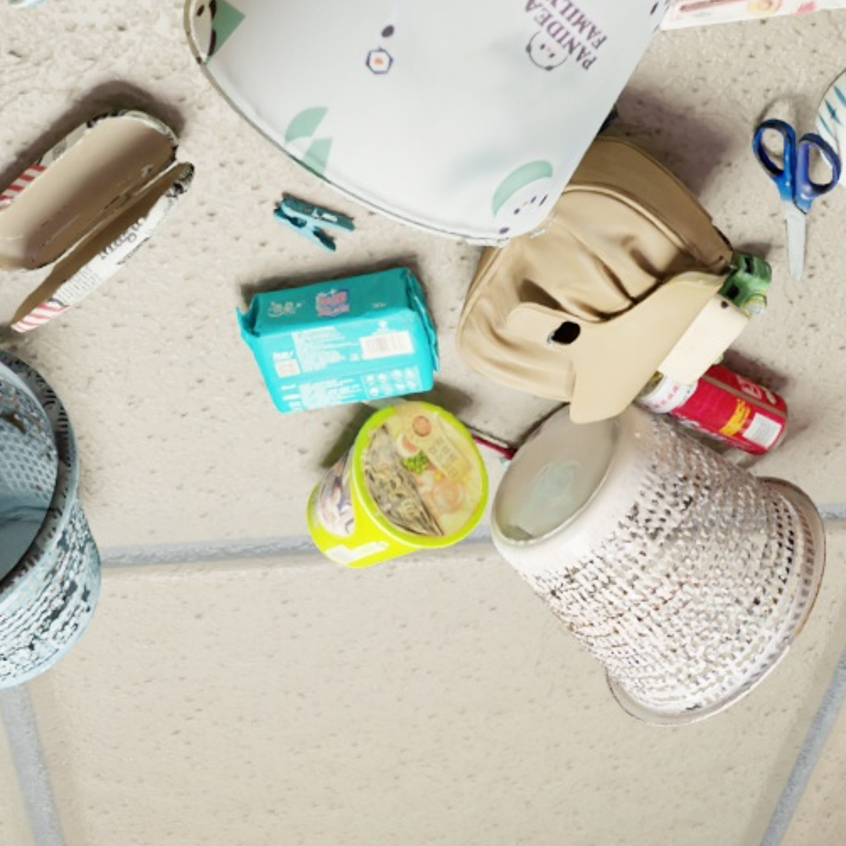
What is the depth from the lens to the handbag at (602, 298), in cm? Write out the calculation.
Edge pixels: (683, 183), (492, 381)
Actual size across the view ≈ 18.5 cm
Apparent size = √((683 − 492)² + (381 − 183)²) = 275 px
Focal length ≈ 1550 px
Distance = focal length × actual size ÷ apparent size = 1550 × 18.5 ÷ 275 = 104.3 cm
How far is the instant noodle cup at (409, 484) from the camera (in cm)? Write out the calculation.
Edge pixels: (309, 499), (488, 499)
Actual size across the view ≈ 13.6 cm
Apparent size = 488 − 309 = 179 px
Distance = focal length × actual size ÷ apparent size = 1550 × 13.6 ÷ 179 = 117.8 cm
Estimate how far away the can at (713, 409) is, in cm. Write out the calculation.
Edge pixels: (657, 375), (784, 432)
Actual size across the view ≈ 10.8 cm
Apparent size = √((784 − 657)² + (432 − 375)²) = 139 px
Distance = focal length × actual size ÷ apparent size = 1550 × 10.8 ÷ 139 = 120.4 cm
